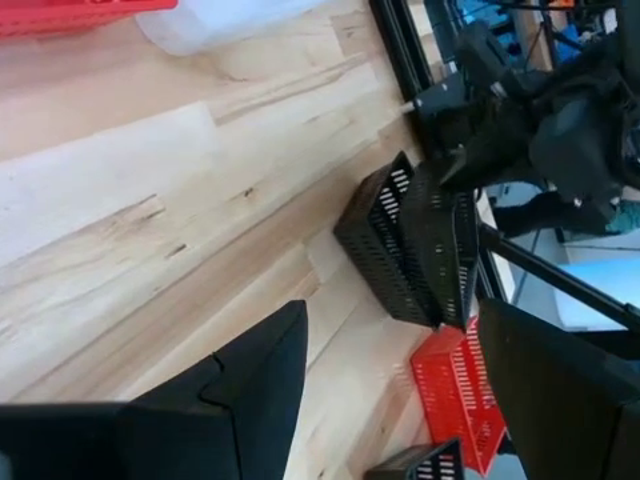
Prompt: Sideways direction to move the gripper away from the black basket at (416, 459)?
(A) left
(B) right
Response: A

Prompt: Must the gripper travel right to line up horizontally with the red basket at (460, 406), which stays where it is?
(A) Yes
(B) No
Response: A

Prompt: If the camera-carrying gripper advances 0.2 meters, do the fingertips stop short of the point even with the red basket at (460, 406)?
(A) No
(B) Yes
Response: B

